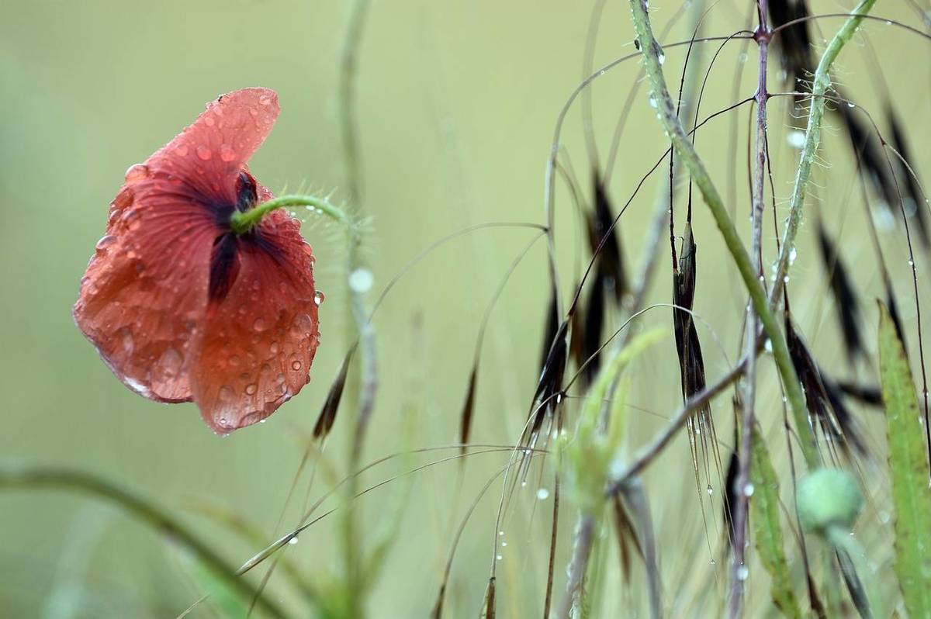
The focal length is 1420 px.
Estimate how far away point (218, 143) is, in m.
0.256
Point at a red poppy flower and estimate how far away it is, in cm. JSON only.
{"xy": [205, 275], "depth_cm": 24.1}
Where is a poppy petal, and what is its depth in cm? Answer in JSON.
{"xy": [168, 247], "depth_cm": 24.5}
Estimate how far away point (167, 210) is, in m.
0.249
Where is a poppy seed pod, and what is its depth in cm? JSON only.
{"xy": [828, 499], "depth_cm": 19.6}
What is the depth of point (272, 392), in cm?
24.8
